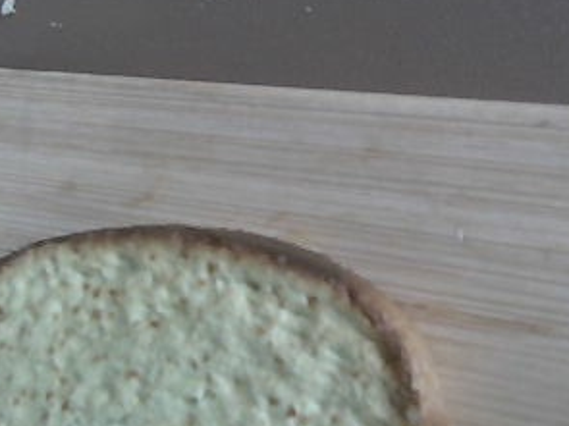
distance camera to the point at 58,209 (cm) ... 19.5
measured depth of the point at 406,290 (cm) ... 16.5
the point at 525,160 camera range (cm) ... 15.7
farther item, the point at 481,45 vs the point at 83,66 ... point at 83,66
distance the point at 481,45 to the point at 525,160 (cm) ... 3.2
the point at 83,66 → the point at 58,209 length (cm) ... 4.0
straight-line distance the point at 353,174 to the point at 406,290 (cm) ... 2.4
